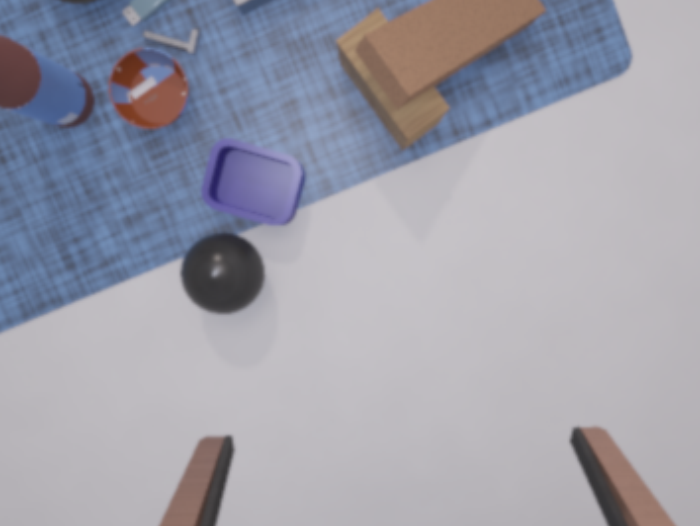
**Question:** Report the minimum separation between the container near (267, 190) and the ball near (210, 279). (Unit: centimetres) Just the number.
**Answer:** 1.5

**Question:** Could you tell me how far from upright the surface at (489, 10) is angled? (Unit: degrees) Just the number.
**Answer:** 61

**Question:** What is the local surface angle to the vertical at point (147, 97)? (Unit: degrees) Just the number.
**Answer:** 90

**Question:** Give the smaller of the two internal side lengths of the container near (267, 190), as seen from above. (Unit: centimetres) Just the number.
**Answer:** 4.7

